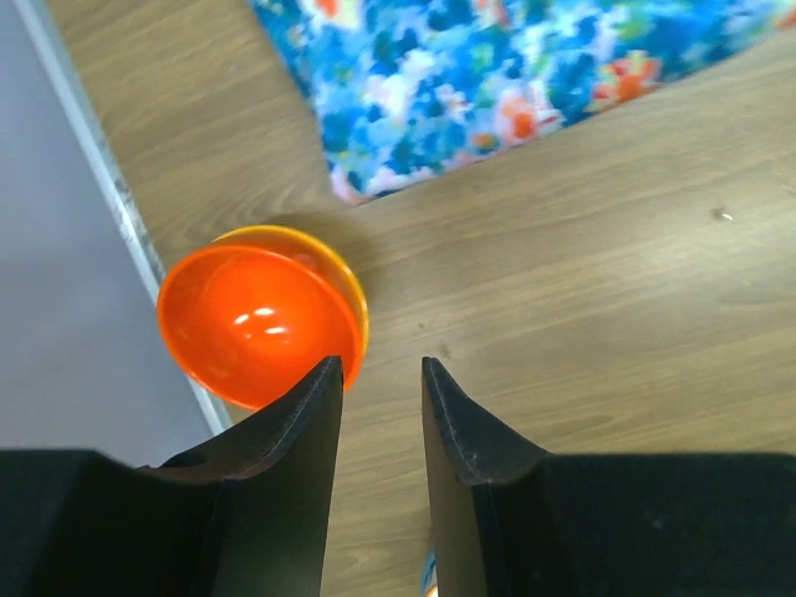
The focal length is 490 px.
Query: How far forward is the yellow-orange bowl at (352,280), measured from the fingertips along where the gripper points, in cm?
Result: 10.7 centimetres.
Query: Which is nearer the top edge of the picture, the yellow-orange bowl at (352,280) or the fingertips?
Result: The yellow-orange bowl at (352,280).
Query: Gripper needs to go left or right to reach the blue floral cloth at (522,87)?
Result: Right.
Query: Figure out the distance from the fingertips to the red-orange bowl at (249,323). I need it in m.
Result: 0.149 metres.
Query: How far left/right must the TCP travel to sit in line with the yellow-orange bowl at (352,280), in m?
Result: 0.021 metres left.
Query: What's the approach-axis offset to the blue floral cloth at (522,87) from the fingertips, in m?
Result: 0.161 metres.
